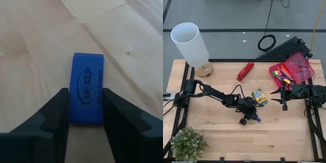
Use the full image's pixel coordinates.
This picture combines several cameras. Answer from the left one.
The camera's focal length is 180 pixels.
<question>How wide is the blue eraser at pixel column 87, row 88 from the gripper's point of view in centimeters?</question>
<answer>2cm.</answer>
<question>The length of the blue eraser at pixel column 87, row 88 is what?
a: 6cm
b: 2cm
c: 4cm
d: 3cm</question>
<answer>c</answer>
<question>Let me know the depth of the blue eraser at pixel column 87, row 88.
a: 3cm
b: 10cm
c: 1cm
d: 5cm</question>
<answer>b</answer>
